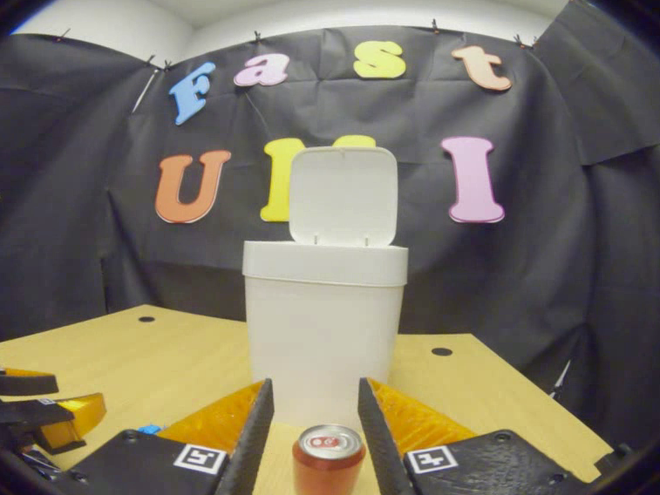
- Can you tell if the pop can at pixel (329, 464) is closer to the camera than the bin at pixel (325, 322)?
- Yes.
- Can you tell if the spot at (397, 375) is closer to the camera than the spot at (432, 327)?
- Yes.
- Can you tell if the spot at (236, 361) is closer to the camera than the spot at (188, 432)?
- No.
